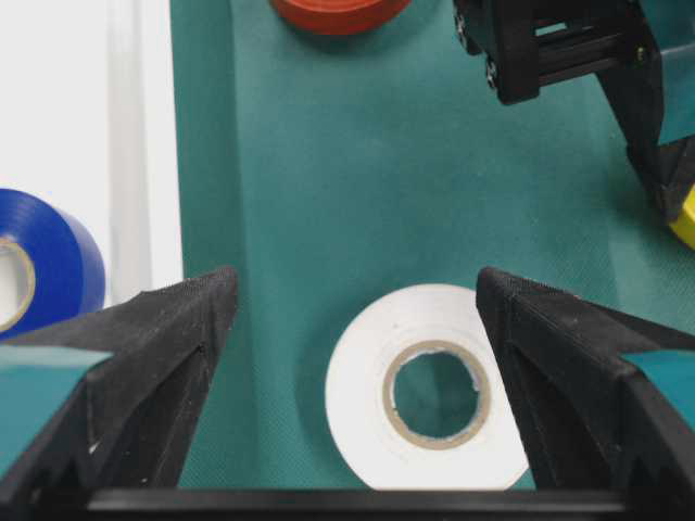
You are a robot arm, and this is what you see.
Relative to the camera, the spot at column 58, row 253 sits at a depth of 26cm.
The photo places the spot at column 452, row 295 at a depth of 24cm.
The photo places the spot at column 373, row 445 at a depth of 23cm.
Measured from the camera, the spot at column 677, row 325 is 25cm away.
The range from the camera to the spot at column 428, row 414 is 25cm.
Straight-line distance, the spot at column 454, row 211 to the spot at column 58, row 253: 15cm.
